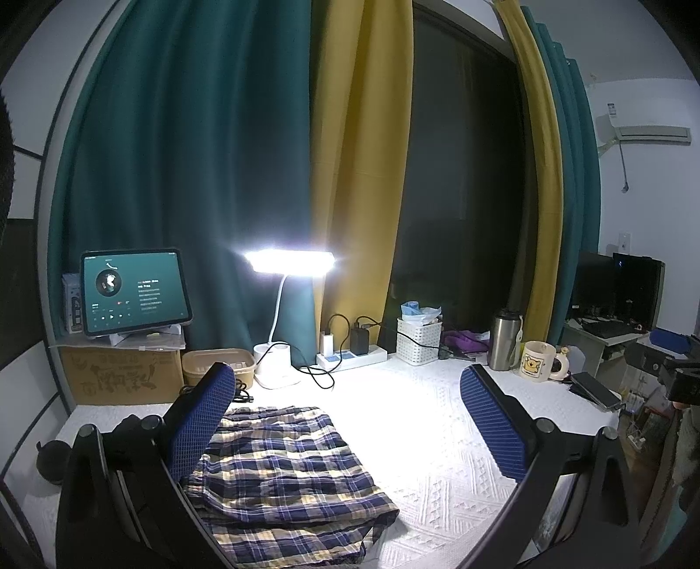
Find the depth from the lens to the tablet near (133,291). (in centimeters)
40.2cm
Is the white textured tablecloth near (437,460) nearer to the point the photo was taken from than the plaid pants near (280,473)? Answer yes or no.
no
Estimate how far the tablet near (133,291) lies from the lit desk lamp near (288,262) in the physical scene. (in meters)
0.325m
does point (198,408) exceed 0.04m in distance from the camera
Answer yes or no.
yes
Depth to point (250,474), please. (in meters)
0.253m
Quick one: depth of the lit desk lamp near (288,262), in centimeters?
46.7cm
